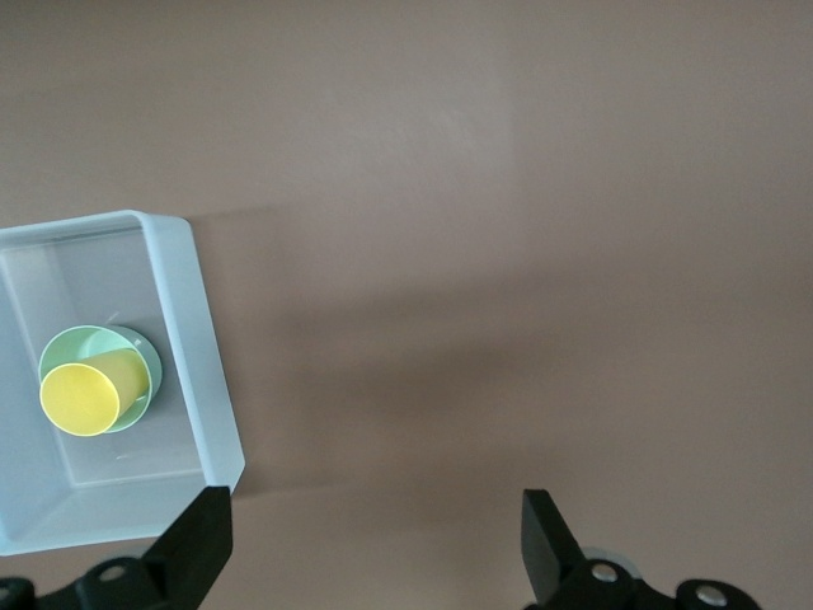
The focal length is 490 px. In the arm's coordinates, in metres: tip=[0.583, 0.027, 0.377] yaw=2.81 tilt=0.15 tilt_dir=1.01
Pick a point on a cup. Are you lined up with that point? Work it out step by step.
Cup: at (85, 394)
Where the gripper would land: (412, 285)
Offset right in the picture ≈ -0.311 m
Offset up in the picture ≈ -0.082 m
Picture right, in the arm's axes = (cos(yaw), sin(yaw)) = (cos(2.81), sin(2.81)) = (-0.946, 0.326)
Picture up, in the arm's axes = (-sin(yaw), cos(yaw)) = (-0.326, -0.946)
Move = offset right * picture right + offset up * picture up = -0.311 * (-0.946, 0.326) + (-0.082) * (-0.326, -0.946) = (0.321, -0.024) m
New position = tip + move = (0.583, 0.027) + (0.321, -0.024) = (0.904, 0.003) m
Distance to move = sqrt(0.321^2 + (-0.024)^2) = 0.322 m
Lined up (within 0.02 m)? 0.322 >= 0.02, so no
